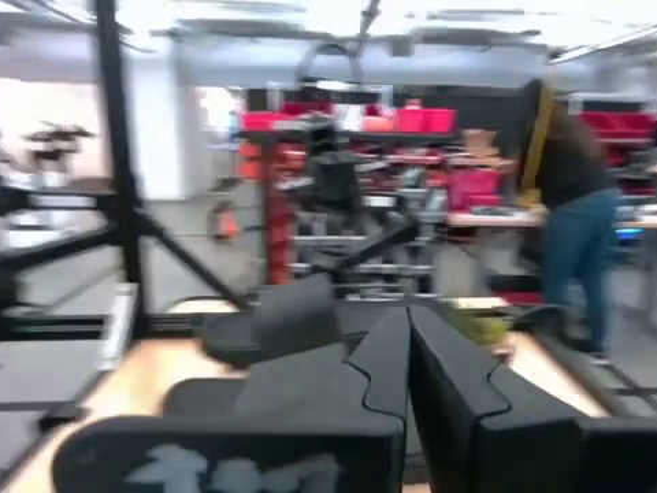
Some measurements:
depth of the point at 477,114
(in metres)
The depth of the point at 477,114 is 4.054 m.

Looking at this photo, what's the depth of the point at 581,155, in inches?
The point at 581,155 is at a depth of 74.1 in.

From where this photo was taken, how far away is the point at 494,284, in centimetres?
The point at 494,284 has a depth from the camera of 263.5 cm.

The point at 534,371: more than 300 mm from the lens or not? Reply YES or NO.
YES

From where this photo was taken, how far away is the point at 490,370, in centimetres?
The point at 490,370 has a depth from the camera of 6.9 cm.

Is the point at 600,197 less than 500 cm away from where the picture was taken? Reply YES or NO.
YES

